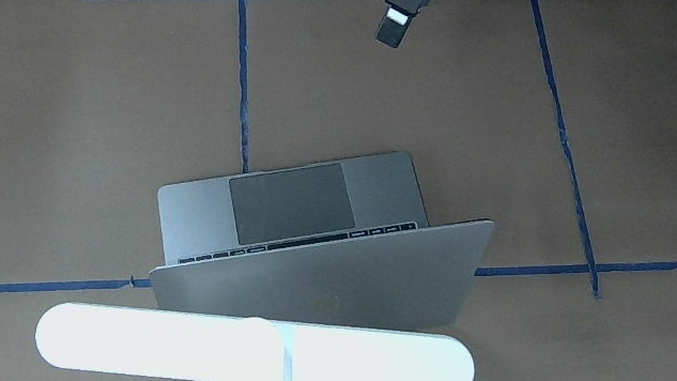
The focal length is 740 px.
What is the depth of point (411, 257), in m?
0.668
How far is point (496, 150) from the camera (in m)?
0.919
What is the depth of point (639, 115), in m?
0.949
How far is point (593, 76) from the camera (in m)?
0.969
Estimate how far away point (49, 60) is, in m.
0.945
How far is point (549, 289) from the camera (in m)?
0.845
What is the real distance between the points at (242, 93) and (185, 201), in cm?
16.4
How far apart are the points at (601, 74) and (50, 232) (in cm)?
72.3
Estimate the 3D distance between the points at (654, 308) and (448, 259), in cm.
32.1
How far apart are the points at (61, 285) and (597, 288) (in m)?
0.609
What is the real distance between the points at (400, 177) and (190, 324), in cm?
46.7
